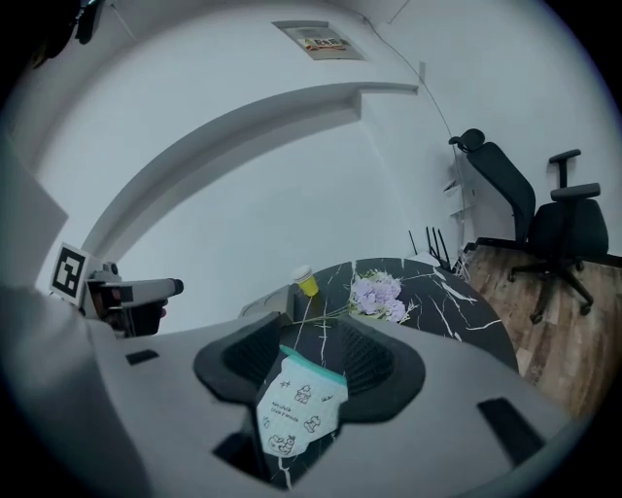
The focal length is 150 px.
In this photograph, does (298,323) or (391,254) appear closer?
(298,323)

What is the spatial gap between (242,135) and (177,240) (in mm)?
571

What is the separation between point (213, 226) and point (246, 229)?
0.492 ft

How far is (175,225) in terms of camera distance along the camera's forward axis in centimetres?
52.0

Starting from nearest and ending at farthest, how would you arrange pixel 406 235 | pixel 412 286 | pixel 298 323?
pixel 412 286
pixel 298 323
pixel 406 235

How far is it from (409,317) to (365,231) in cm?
58.2

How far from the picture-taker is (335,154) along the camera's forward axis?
0.690 metres

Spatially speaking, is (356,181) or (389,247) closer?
(356,181)

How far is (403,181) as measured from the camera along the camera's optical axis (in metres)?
0.746

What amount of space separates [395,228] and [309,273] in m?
0.648

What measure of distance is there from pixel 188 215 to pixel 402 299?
2.752 feet

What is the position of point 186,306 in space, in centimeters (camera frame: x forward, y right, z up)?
(55.5, -61.4, -30.5)

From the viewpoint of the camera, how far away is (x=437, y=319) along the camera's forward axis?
206mm

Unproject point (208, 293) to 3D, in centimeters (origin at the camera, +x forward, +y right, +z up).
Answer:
(58.4, -48.2, -22.7)

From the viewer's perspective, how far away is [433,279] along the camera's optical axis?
289 millimetres

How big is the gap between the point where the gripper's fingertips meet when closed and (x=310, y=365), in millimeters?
191

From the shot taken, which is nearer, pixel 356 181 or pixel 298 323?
pixel 298 323

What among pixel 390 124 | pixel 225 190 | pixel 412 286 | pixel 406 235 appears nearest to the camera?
pixel 412 286

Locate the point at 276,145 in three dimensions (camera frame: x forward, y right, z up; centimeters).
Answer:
(61.0, -16.9, 46.9)

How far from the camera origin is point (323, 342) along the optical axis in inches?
12.04

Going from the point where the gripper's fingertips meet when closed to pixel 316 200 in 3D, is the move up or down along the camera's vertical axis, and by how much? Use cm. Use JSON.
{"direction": "up", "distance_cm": 26.1}

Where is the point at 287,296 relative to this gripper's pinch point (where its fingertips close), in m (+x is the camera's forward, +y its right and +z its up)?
(0.393, -0.081, -0.130)

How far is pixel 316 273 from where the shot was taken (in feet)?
2.202

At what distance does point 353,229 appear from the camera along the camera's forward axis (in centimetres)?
75.3

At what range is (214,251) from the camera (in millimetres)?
580

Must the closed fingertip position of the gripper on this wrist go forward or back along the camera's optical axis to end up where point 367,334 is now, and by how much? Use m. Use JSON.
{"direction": "back", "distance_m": 0.039}

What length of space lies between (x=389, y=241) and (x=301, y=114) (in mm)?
868
